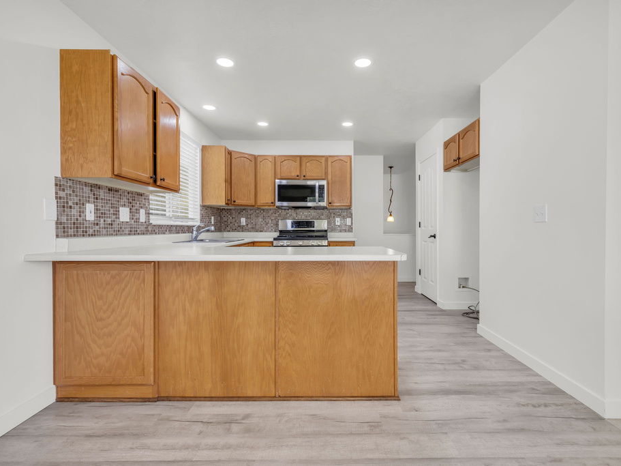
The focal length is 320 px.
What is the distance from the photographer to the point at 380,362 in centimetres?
188

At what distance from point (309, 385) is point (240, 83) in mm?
2670

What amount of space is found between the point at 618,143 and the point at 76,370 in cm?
326

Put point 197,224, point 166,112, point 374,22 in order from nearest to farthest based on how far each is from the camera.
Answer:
1. point 374,22
2. point 166,112
3. point 197,224

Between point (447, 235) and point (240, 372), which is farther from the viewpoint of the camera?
point (447, 235)

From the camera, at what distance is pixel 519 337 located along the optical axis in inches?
97.4

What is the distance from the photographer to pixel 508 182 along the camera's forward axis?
2.58 m

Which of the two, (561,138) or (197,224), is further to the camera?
(197,224)

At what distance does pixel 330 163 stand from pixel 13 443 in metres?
4.30

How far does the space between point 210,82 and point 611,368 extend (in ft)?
11.9

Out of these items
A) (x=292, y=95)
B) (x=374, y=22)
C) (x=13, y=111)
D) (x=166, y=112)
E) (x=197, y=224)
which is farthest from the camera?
(x=197, y=224)

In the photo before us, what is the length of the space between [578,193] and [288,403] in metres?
2.12

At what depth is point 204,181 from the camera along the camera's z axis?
446 cm

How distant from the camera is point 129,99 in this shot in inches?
83.9

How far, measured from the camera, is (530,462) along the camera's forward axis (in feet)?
4.45

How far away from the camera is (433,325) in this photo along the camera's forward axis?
3450 millimetres

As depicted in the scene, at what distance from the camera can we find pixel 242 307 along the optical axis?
1906 millimetres

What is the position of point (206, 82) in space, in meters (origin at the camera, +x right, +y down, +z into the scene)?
(-0.97, -1.40, 3.08)

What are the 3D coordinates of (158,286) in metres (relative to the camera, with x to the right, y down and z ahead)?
(-0.88, 0.32, 1.93)

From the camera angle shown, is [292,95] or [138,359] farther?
[292,95]

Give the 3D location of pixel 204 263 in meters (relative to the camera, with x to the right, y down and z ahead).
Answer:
(-0.62, 0.18, 1.92)

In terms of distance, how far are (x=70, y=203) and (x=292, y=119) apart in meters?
2.65

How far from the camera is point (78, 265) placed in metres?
1.90
